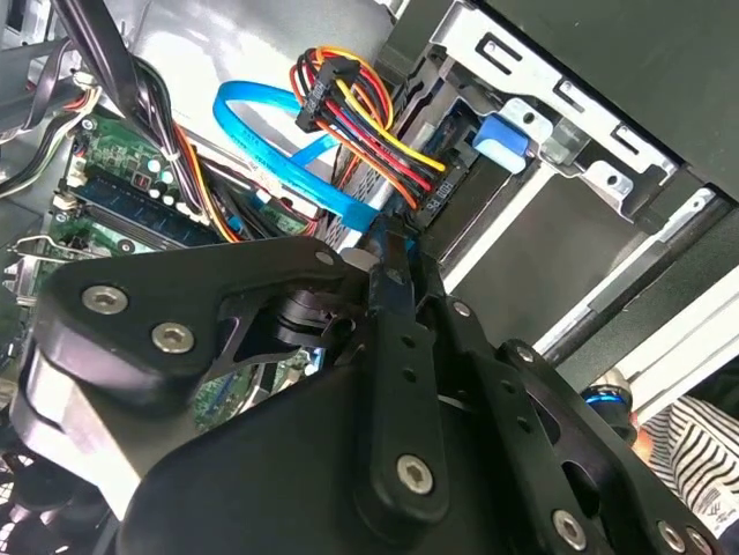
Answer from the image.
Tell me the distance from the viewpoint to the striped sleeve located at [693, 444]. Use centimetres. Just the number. 64.5
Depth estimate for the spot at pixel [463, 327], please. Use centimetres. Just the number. 11.7
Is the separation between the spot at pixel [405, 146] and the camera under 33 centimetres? yes
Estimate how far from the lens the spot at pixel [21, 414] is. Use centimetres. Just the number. 7.4
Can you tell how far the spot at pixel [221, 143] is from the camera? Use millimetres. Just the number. 298
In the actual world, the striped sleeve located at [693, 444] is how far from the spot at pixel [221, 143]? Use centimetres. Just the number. 73.5
